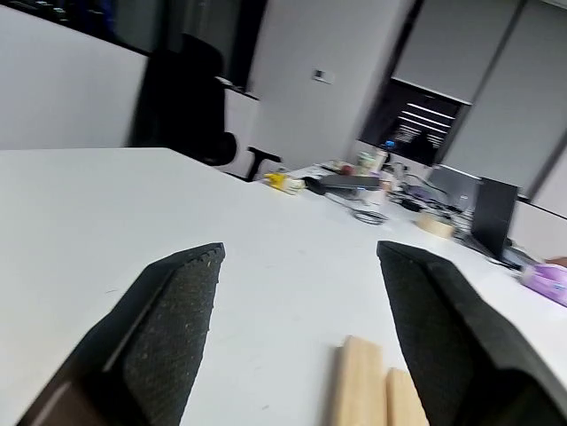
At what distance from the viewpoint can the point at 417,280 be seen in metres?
0.072

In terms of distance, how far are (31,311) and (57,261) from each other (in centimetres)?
6.4

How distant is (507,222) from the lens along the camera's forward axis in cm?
85.6

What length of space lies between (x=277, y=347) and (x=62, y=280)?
188mm

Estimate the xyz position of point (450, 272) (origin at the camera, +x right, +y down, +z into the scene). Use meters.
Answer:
(0.040, 0.011, 0.069)

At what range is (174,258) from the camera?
0.076 m

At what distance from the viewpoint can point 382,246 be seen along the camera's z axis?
3.81 inches

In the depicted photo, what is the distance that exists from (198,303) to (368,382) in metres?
0.191

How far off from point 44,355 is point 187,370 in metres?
0.163

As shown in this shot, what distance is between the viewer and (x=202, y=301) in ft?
0.268

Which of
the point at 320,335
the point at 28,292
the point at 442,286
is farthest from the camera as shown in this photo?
the point at 320,335

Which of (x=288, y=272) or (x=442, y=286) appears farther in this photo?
(x=288, y=272)

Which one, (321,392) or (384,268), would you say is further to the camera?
(321,392)

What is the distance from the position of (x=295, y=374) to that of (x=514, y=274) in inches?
33.10

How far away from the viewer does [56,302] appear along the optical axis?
0.202 m

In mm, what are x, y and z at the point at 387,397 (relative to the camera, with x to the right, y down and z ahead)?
(74, 131, 213)

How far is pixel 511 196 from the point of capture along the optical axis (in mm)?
845

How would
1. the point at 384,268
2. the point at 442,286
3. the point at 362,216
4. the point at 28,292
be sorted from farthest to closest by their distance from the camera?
the point at 362,216, the point at 28,292, the point at 384,268, the point at 442,286

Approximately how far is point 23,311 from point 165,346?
0.204 meters

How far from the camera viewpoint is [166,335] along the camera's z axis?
0.062 meters

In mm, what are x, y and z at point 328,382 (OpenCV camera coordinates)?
(29, 125, 222)

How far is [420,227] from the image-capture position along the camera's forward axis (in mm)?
909

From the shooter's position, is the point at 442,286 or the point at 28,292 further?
the point at 28,292
